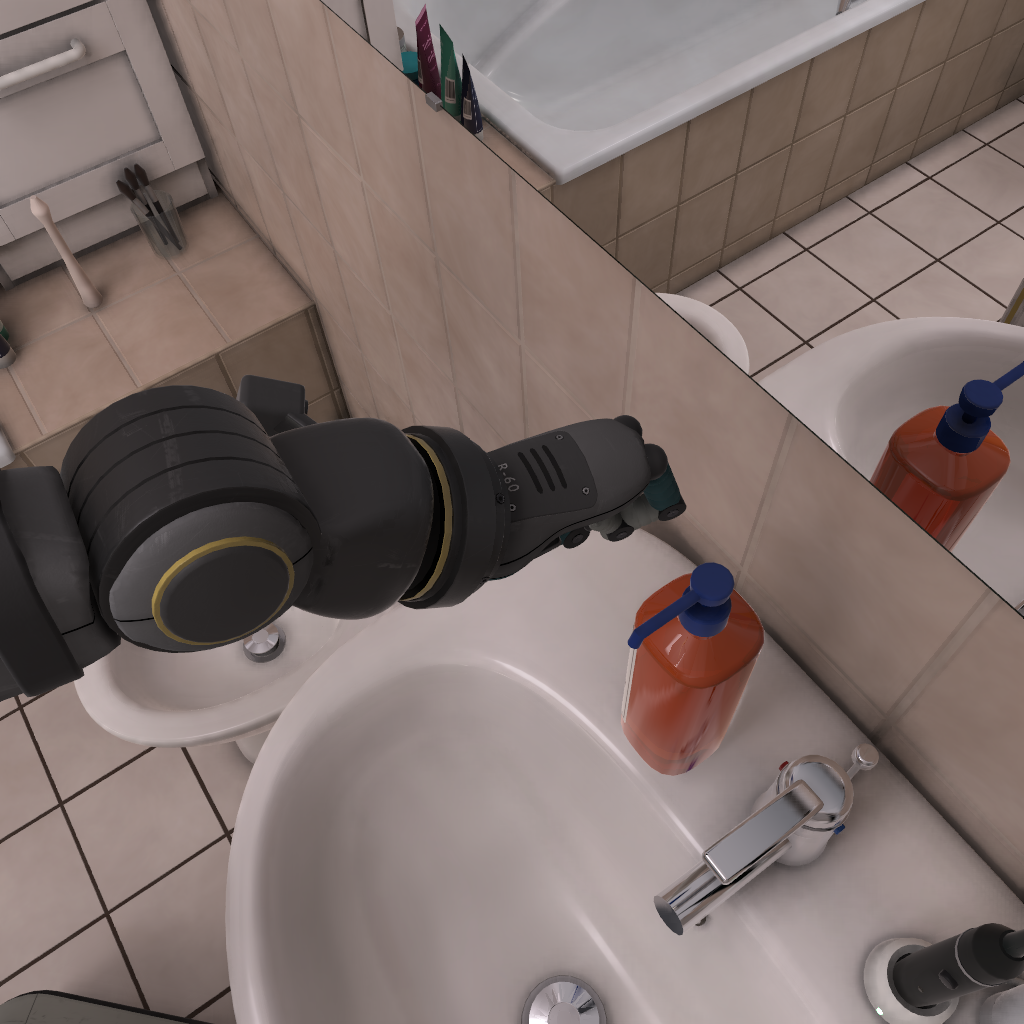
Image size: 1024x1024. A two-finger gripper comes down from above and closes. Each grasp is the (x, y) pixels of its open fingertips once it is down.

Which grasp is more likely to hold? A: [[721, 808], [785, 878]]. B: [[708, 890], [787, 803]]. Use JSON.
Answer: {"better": "A", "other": "finger_hits_object"}

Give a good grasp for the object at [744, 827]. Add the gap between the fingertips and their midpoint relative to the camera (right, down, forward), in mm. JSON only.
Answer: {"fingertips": [[733, 807], [778, 875]], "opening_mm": 46, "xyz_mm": [149, 202, 571]}

